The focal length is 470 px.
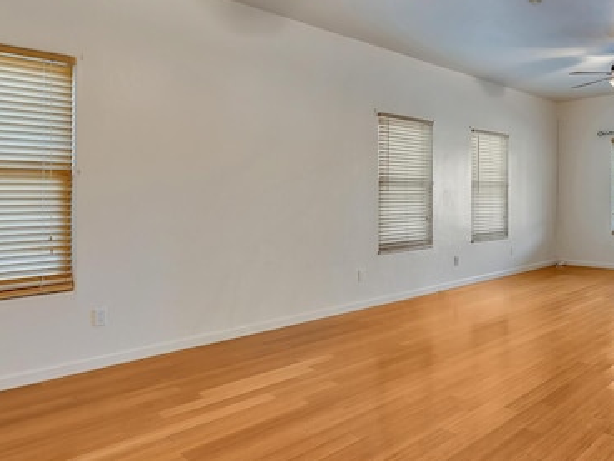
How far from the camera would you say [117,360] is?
355 centimetres

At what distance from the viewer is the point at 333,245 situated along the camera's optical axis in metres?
4.74

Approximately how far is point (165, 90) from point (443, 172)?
3.57 metres

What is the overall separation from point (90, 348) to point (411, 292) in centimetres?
342

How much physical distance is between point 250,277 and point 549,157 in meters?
6.09

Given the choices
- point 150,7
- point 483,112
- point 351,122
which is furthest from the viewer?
point 483,112

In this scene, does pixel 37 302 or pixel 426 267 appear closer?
pixel 37 302

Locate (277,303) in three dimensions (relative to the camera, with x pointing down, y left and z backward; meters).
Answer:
(0.67, 0.24, -4.36)

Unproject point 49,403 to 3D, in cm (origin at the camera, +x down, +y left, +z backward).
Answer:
(100, 146, -293)

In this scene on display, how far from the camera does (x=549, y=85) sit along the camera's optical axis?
6.57 m

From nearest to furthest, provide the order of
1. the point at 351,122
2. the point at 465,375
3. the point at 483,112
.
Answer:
1. the point at 465,375
2. the point at 351,122
3. the point at 483,112

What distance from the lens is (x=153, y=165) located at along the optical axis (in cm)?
369

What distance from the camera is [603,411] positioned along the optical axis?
2328 mm

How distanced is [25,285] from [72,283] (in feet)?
0.83

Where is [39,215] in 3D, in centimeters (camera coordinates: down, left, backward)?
(-10, 171, -331)

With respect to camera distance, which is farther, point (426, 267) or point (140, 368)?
point (426, 267)

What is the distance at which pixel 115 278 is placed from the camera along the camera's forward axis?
11.7 ft

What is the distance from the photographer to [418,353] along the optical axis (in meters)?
3.46

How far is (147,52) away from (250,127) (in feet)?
3.15

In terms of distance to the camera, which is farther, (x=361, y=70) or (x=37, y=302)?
(x=361, y=70)

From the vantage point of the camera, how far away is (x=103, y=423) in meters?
2.62

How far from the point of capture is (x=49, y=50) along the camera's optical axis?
10.8 feet

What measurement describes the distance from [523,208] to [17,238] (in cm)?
664
